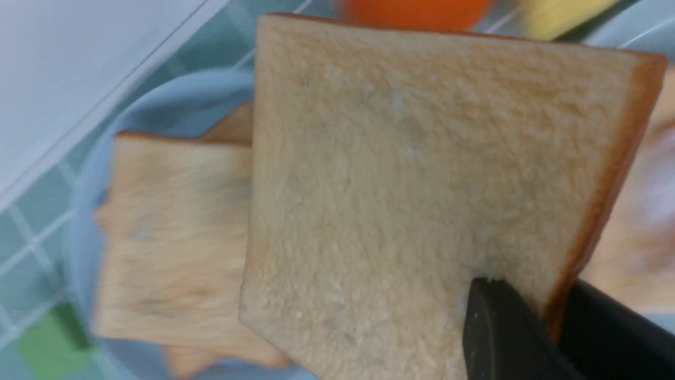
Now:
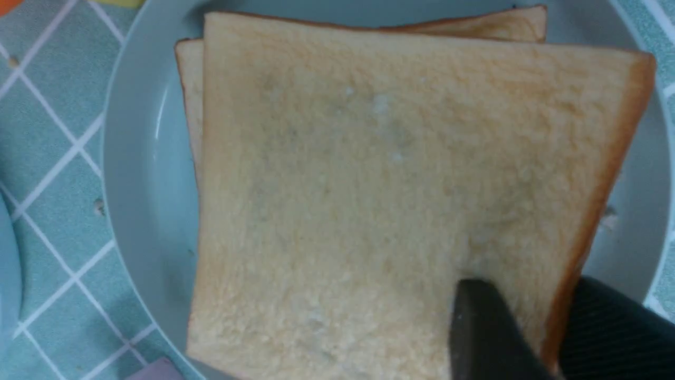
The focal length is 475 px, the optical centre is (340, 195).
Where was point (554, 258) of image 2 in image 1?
moved
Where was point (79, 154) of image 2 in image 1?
hidden
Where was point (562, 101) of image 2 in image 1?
moved
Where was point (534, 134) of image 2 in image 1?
moved
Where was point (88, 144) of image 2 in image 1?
hidden
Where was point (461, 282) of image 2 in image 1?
on the gripper
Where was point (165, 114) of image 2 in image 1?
hidden
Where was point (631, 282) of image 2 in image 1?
out of view
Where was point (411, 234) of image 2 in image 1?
moved
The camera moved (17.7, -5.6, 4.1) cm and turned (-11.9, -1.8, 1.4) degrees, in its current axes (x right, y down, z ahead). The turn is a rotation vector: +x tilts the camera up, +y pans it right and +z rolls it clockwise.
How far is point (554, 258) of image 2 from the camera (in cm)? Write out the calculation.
Match in image 1: it moved, so can't triangulate
Depth by eye ≈ 10.2 cm
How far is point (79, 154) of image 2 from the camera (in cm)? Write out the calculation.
Match in image 1: hidden, so can't triangulate
Depth by eye ≈ 20.7 cm
